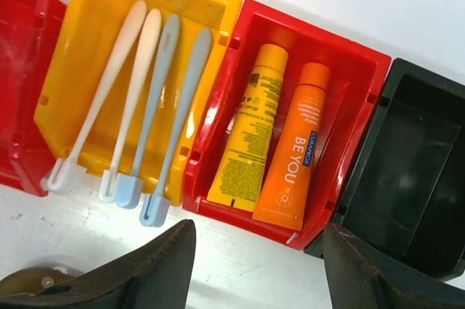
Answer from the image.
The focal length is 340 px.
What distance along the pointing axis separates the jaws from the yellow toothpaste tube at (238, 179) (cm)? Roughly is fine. 12 centimetres
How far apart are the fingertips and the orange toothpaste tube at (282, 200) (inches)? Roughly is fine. 6 inches
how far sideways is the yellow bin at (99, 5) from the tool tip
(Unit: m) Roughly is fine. Left 0.13 metres
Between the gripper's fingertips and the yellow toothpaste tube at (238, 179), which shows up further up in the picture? The yellow toothpaste tube at (238, 179)
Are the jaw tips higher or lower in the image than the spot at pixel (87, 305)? Higher
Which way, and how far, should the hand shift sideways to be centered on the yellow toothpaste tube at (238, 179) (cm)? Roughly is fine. Left 2 centimetres
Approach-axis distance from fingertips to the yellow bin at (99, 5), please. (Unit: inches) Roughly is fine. 8 inches
